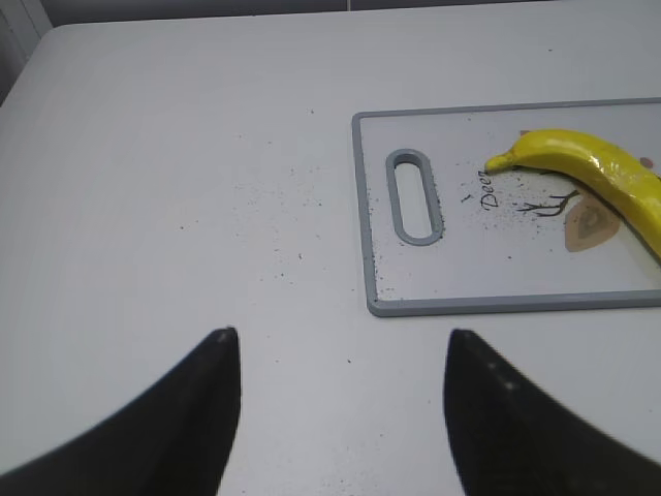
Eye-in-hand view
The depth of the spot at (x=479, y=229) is 40.9 centimetres.
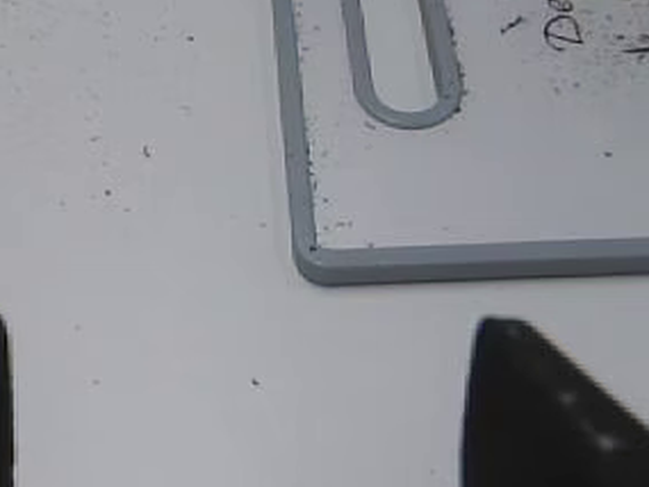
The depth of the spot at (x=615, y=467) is 10.0 centimetres.
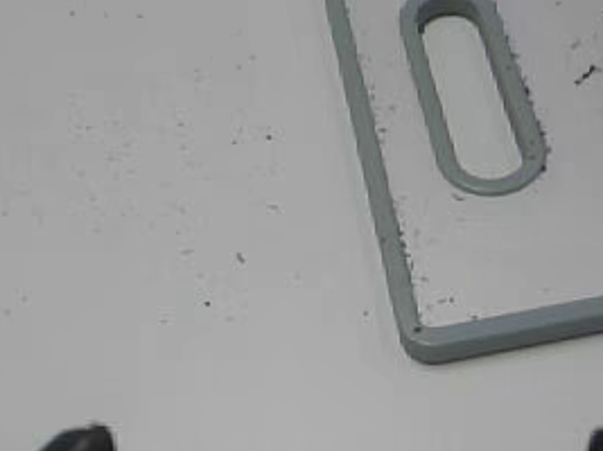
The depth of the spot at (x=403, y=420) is 35.7 centimetres.
